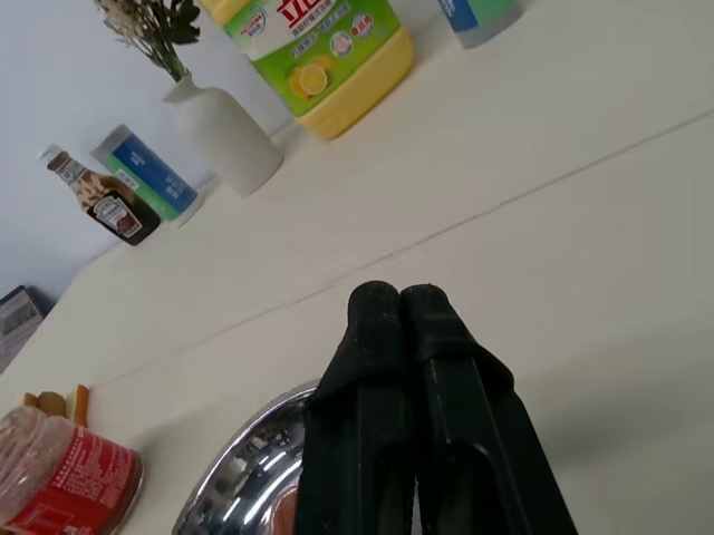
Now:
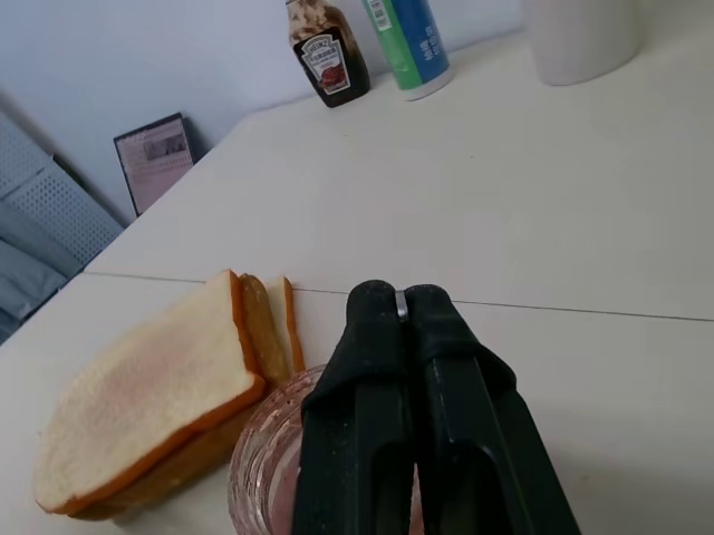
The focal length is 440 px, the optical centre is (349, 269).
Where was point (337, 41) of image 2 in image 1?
[118, 199]
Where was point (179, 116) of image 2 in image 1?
[22, 288]
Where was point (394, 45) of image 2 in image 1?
[148, 195]
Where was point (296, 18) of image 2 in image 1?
[80, 192]
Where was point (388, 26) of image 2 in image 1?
[137, 186]
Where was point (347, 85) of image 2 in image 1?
[139, 226]
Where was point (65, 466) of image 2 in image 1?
out of view
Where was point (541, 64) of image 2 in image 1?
[233, 185]
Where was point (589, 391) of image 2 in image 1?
[210, 379]
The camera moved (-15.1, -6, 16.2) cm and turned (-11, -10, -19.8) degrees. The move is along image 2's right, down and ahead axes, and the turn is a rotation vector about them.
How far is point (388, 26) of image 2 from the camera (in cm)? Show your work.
Same point in image 1: (137, 186)
Lens distortion: small
Corrected for the turn = (137, 186) rotated by (11, 10, 19.8) degrees = (267, 47)
Parallax in x = 267 - 388 = -121 px
Pixels from centre = 267 - 349 = -82 px
Depth = (focal length * move right - pixels from centre * move ahead) / parallax = (440 * (-15.1) - (-82) * 16.2) / (-121) = (-6644 - (-1328.4)) / (-121) = -5315.6 / (-121) = 43.9 cm
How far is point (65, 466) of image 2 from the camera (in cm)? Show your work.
Same point in image 1: out of view, so can't triangulate
Depth: about 23.3 cm
